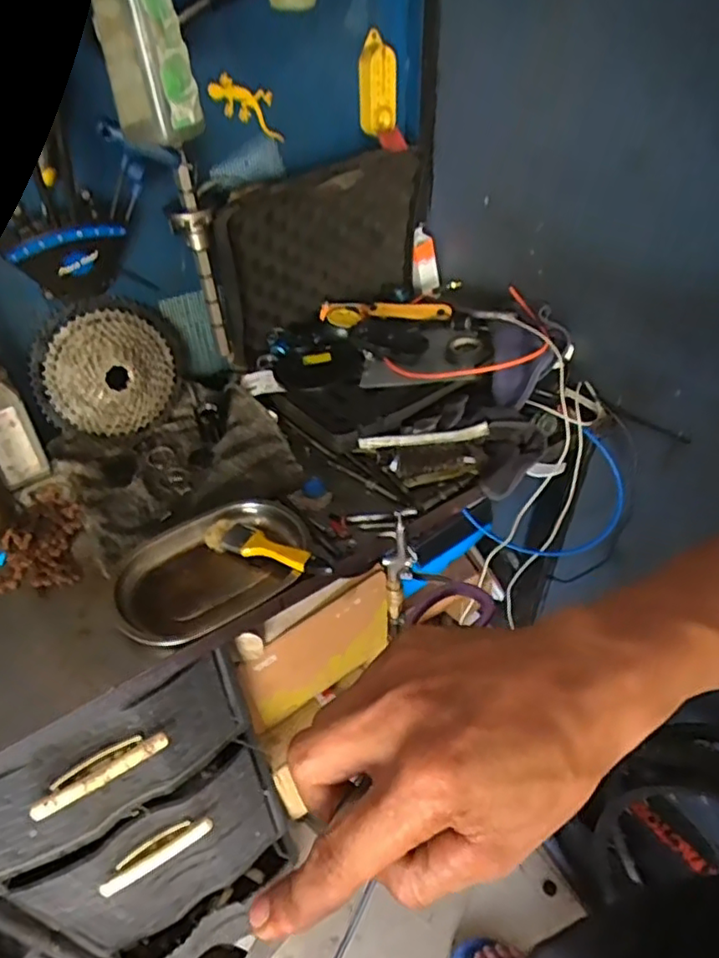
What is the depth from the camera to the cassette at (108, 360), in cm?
83.8
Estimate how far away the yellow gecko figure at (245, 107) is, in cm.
79.2
